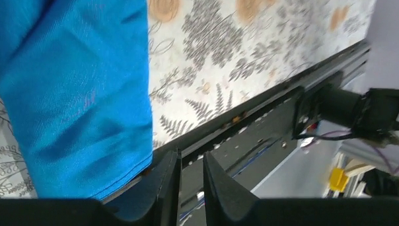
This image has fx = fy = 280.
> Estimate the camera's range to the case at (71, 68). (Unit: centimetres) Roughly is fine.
The camera is 14 cm from the case at (71, 68).
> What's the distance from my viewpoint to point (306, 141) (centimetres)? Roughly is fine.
It's 55 cm away.
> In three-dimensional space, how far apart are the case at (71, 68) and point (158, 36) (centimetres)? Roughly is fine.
Close to 8 cm.
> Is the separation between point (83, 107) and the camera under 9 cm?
no
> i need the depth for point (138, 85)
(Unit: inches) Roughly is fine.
Point (138, 85) sits about 7 in away.
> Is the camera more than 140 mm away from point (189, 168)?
yes
